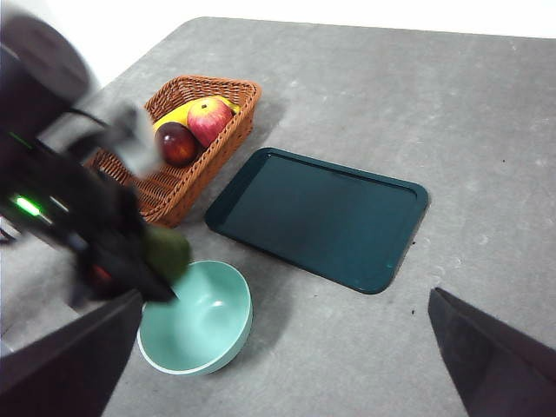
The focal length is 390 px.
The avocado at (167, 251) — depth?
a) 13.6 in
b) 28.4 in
a) 13.6 in
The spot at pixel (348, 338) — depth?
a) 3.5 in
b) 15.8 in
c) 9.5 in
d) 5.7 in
b) 15.8 in
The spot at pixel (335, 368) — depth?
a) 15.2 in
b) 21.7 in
a) 15.2 in
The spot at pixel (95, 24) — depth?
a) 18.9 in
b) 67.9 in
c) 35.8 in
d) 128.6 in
c) 35.8 in
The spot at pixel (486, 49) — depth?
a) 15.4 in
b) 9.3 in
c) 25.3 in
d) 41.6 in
c) 25.3 in
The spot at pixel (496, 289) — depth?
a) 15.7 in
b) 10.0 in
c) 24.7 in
a) 15.7 in
